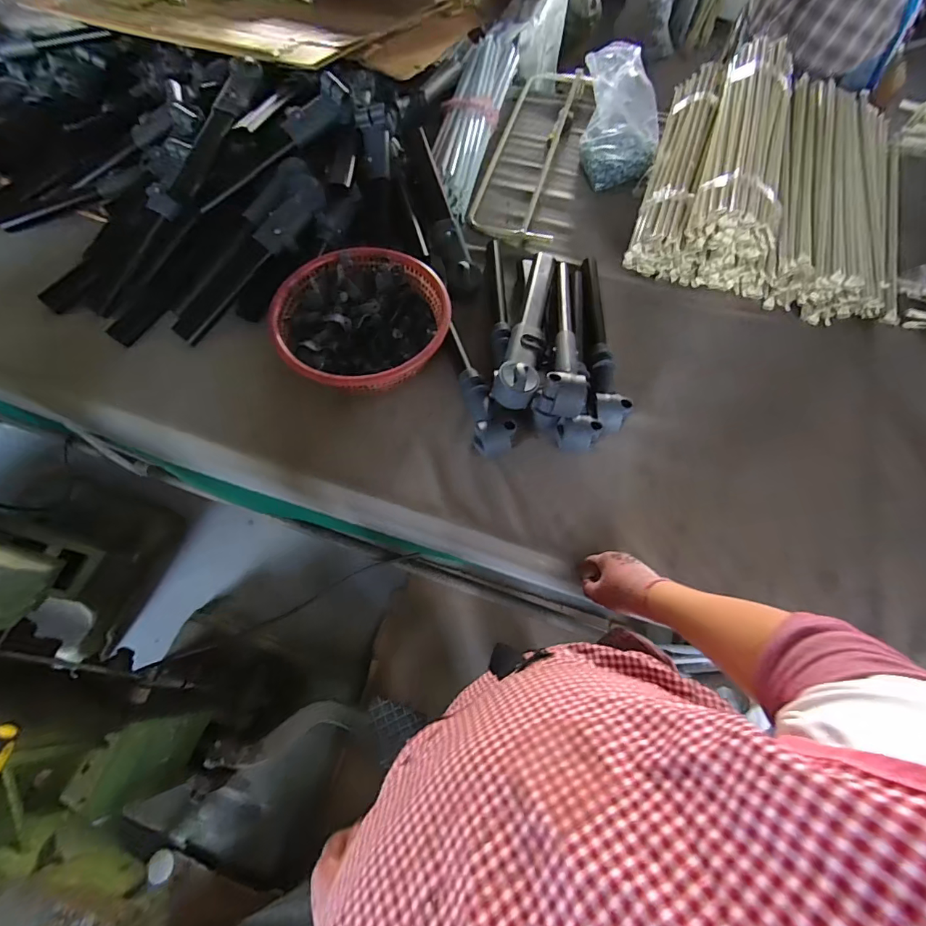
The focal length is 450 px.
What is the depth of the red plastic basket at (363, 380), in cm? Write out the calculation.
Edges: (268, 319), (451, 319)
Actual span ~ 33.1 cm
Span in the image = 451 - 268 = 183 px
Distance = focal length * actual span / span in the image = 450 * 33.1 / 183 = 81.4 cm
